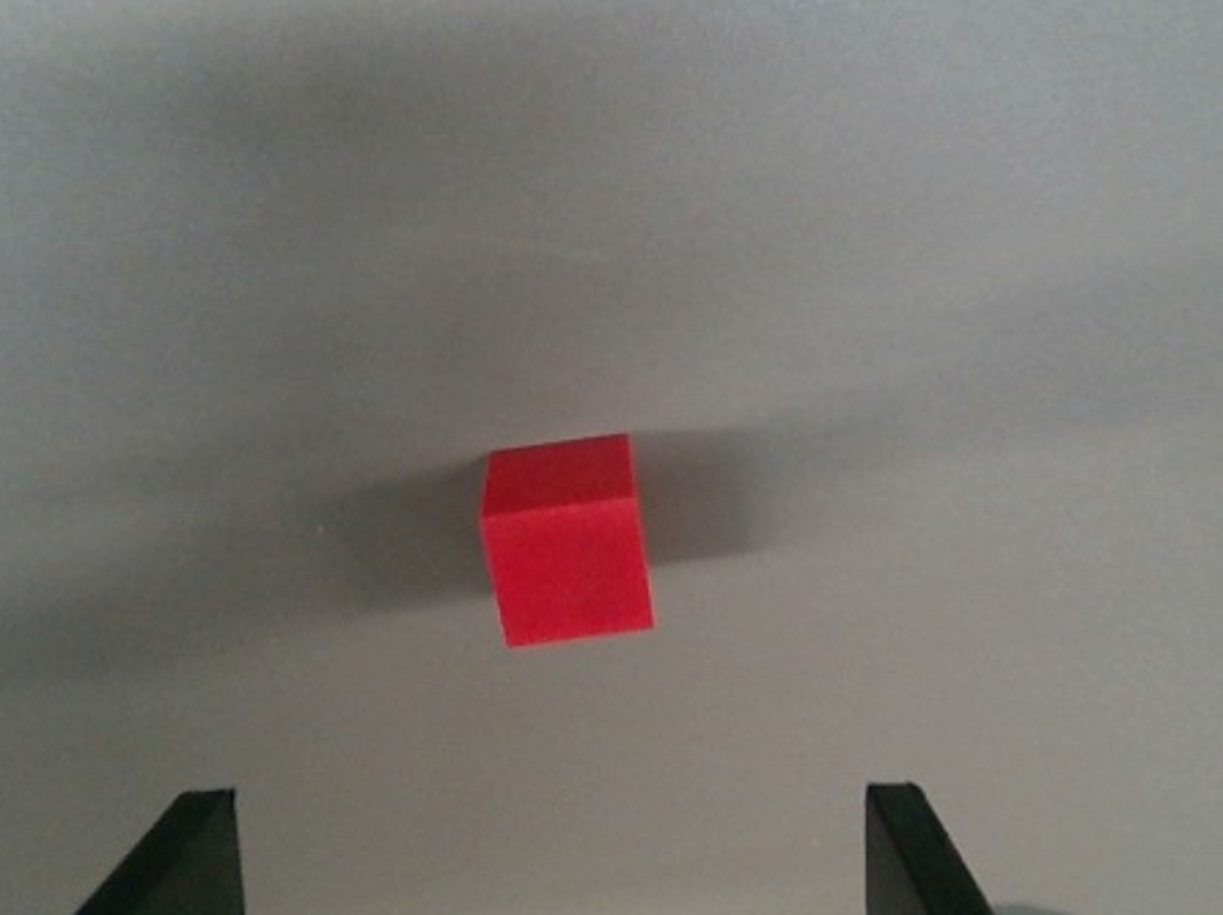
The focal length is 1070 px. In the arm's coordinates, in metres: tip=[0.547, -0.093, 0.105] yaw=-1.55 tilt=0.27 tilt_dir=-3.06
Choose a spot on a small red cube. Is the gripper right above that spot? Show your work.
Small red cube: at (567, 553)
Going straight down, the gripper lands at: (565, 554)
Offset right in the picture: about 0.001 m
Offset up in the picture: about 0.000 m
Picture right, in the arm's axes = (cos(yaw), sin(yaw)) = (cos(-1.55), sin(-1.55)) = (0.021, -1.000)
Picture up, in the arm's axes = (-sin(yaw), cos(yaw)) = (1.000, 0.021)
Move = offset right * picture right + offset up * picture up = 0.001 * (0.021, -1.000) + 0.000 * (1.000, 0.021) = (0.000, -0.001) m
New position = tip + move = (0.547, -0.093) + (0.000, -0.001) = (0.547, -0.094) m
Length of the move = sqrt(0.000^2 + (-0.001)^2) = 0.001 m
Lined up (within 0.02 m)? 0.001 < 0.02, so yes
